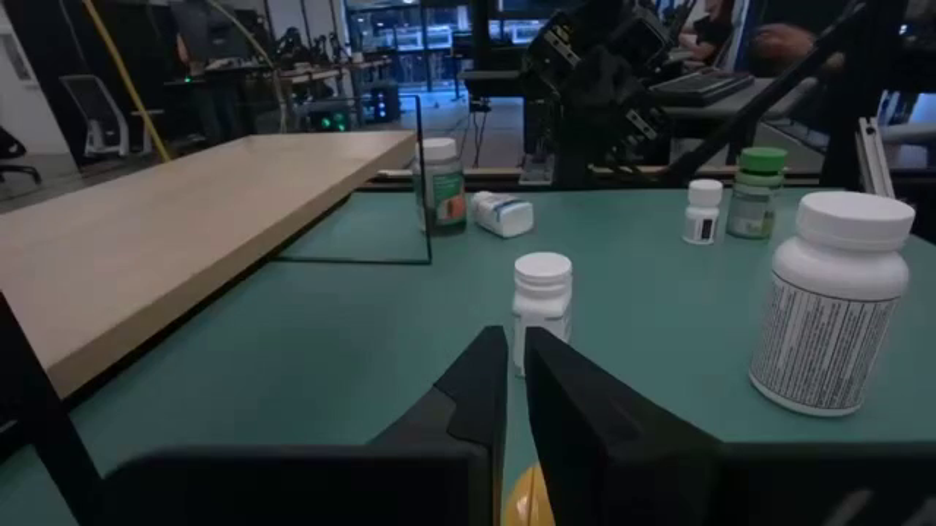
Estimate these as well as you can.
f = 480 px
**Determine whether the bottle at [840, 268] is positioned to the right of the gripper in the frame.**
Yes

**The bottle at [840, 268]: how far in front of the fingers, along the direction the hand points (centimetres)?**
About 14.1 centimetres

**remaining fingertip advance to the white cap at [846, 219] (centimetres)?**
About 14.2 centimetres

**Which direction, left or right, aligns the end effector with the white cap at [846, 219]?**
Right

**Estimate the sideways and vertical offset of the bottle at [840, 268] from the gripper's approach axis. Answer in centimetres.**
Right 18.7 centimetres; down 3.1 centimetres

